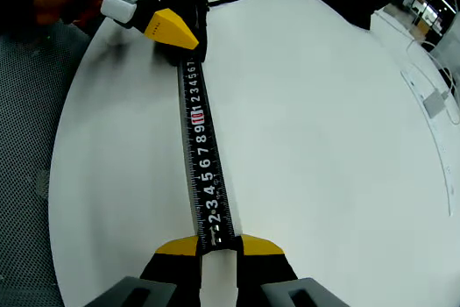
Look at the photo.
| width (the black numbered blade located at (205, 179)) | 2.3 cm |
